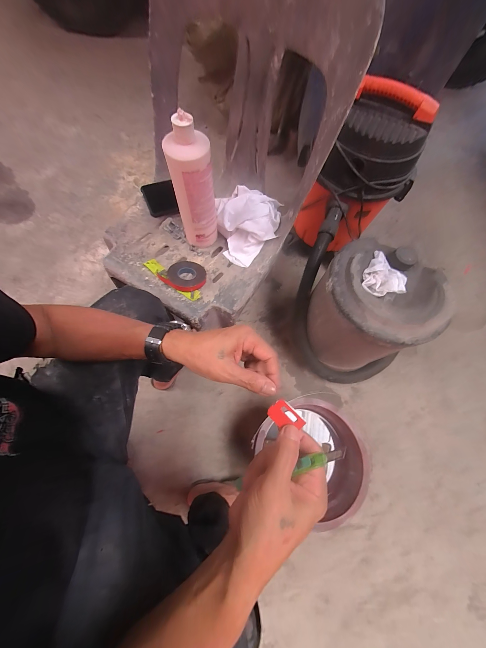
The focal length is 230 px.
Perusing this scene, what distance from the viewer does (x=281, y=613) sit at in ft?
1.961

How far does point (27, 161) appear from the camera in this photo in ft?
3.500

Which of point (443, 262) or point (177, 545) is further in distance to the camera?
point (443, 262)

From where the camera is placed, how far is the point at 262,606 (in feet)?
1.955

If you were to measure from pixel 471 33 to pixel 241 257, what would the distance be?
0.928 m

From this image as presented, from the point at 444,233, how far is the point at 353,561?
1.340 m

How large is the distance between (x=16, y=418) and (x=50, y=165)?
136.1cm

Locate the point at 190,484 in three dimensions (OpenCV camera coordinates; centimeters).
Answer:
(-16.0, 48.6, 68.3)

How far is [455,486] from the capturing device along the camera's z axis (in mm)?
713

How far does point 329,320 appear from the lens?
23.72 inches

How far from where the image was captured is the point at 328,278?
563 millimetres

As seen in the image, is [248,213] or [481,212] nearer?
[248,213]

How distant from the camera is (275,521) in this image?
0.195 meters

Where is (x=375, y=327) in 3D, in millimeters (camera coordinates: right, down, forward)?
(295, 7, 503)

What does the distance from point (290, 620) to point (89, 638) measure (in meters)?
0.608

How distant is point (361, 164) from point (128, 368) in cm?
72.6

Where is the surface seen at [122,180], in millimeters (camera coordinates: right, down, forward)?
(-573, -683, 1077)

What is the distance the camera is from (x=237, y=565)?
19.2 centimetres

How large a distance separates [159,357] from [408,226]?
128.7 cm

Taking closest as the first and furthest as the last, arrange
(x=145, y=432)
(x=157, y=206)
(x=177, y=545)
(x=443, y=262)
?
(x=177, y=545), (x=157, y=206), (x=145, y=432), (x=443, y=262)

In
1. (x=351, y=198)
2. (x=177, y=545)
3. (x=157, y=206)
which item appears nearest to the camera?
(x=177, y=545)

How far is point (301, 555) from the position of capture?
0.642m
